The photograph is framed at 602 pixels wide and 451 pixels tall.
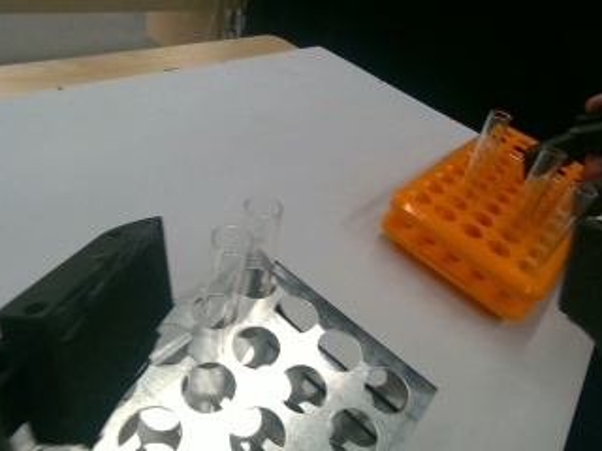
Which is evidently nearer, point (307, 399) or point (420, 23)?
point (307, 399)

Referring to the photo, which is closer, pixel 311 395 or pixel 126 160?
pixel 311 395

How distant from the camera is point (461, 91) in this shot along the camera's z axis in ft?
3.584

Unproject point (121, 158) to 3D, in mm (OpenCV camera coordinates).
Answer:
(-147, -55, 341)

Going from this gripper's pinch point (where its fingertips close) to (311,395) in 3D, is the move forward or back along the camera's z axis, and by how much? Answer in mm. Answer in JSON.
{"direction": "forward", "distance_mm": 37}

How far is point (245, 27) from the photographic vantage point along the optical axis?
1.493 meters

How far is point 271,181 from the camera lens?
361 millimetres

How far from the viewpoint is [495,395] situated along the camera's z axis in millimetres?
247

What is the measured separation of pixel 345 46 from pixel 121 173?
1203mm

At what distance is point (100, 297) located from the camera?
6.8 centimetres

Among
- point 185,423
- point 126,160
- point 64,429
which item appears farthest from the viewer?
point 126,160

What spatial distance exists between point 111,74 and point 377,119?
319 millimetres

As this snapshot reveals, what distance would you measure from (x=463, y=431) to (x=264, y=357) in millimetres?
144

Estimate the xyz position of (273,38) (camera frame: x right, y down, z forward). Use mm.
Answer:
(-45, -317, 689)

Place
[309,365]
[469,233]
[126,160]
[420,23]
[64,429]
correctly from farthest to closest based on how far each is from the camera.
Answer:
[420,23] → [126,160] → [469,233] → [309,365] → [64,429]

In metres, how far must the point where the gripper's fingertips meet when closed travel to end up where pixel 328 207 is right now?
0.241

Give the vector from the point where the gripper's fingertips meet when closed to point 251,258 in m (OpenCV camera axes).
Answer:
(-0.035, 0.006, 0.045)

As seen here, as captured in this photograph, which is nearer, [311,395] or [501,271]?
[311,395]

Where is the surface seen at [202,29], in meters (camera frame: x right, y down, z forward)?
(-0.432, -0.867, 1.805)

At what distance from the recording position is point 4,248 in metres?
0.255

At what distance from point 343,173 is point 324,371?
0.264 m

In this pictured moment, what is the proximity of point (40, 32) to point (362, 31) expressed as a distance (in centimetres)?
151.7

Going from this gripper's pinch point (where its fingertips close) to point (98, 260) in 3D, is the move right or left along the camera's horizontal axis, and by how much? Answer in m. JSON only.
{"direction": "left", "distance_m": 0.052}

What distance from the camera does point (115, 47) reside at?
1943 mm

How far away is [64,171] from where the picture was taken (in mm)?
316

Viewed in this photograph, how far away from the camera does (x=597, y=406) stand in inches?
10.03

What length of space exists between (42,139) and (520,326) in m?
0.403
